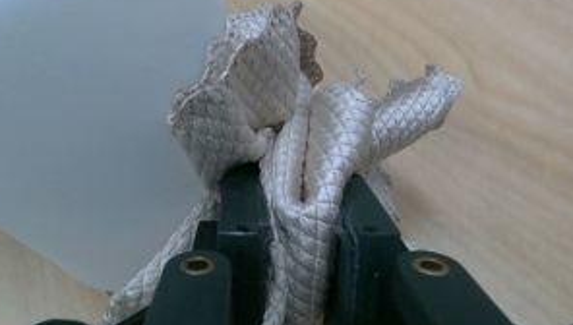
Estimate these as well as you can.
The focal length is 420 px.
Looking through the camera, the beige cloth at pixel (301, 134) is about 0.095 m away.
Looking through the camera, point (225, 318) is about 0.057 m away.
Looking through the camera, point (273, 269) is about 0.081 m away.
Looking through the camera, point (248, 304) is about 0.075 m away.
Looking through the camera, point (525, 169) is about 0.159 m away.
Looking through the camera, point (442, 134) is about 0.172 m away.
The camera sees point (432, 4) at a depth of 0.214 m.
